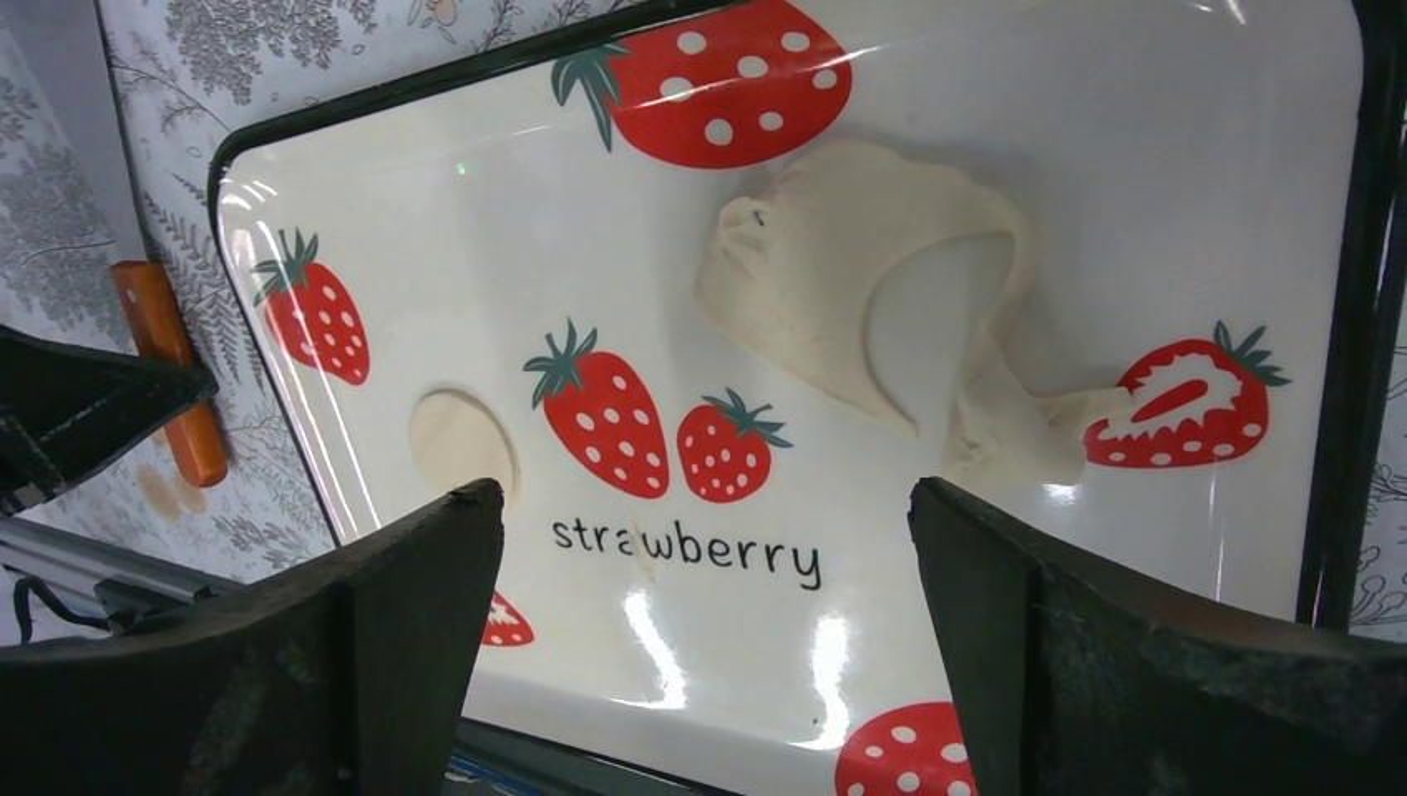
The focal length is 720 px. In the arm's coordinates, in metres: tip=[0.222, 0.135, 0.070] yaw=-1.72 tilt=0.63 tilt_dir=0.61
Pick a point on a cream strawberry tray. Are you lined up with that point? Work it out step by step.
Cream strawberry tray: at (710, 269)
Where the gripper would land if lowered straight down: (813, 384)
Error right in the picture ≈ -0.032 m
Error up in the picture ≈ 0.030 m
Picture right, in the arm's axes = (cos(yaw), sin(yaw)) = (cos(-1.72), sin(-1.72)) = (-0.149, -0.989)
Picture up, in the arm's axes = (-sin(yaw), cos(yaw)) = (0.989, -0.149)
Move = error right × picture right + error up × picture up = -0.032 × (-0.149, -0.989) + 0.030 × (0.989, -0.149) = (0.034, 0.027) m
Goal = tip + move = (0.222, 0.135) + (0.034, 0.027) = (0.256, 0.162) m
Distance to move = √(0.034² + 0.027²) = 0.043 m
Lined up (within 0.02 m)? 0.043 ≥ 0.02, so no
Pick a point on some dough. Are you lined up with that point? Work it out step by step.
Dough: at (462, 448)
Where the gripper would land if lowered straight down: (813, 384)
Error right in the picture ≈ -0.141 m
Error up in the picture ≈ -0.053 m
Picture right, in the arm's axes = (cos(yaw), sin(yaw)) = (cos(-1.72), sin(-1.72)) = (-0.149, -0.989)
Picture up, in the arm's axes = (-sin(yaw), cos(yaw)) = (0.989, -0.149)
Move = error right × picture right + error up × picture up = -0.141 × (-0.149, -0.989) + (-0.053) × (0.989, -0.149) = (-0.031, 0.147) m
Goal = tip + move = (0.222, 0.135) + (-0.031, 0.147) = (0.191, 0.282) m
Distance to move = √((-0.031)² + 0.147²) = 0.150 m
Lined up (within 0.02 m)? 0.150 ≥ 0.02, so no
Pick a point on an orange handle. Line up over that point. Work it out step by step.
Orange handle: at (143, 286)
Where the gripper would land if lowered straight down: (813, 384)
Error right in the picture ≈ -0.321 m
Error up in the picture ≈ -0.006 m (as if seen from straight overhead; perspective puts the point's pixel above the landing spot)
Picture right, in the arm's axes = (cos(yaw), sin(yaw)) = (cos(-1.72), sin(-1.72)) = (-0.149, -0.989)
Picture up, in the arm's axes = (-sin(yaw), cos(yaw)) = (0.989, -0.149)
Move = error right × picture right + error up × picture up = -0.321 × (-0.149, -0.989) + (-0.006) × (0.989, -0.149) = (0.042, 0.318) m
Goal = tip + move = (0.222, 0.135) + (0.042, 0.318) = (0.264, 0.453) m
Distance to move = √(0.042² + 0.318²) = 0.321 m
Lined up before the move (within 0.02 m)? 0.321 ≥ 0.02, so no
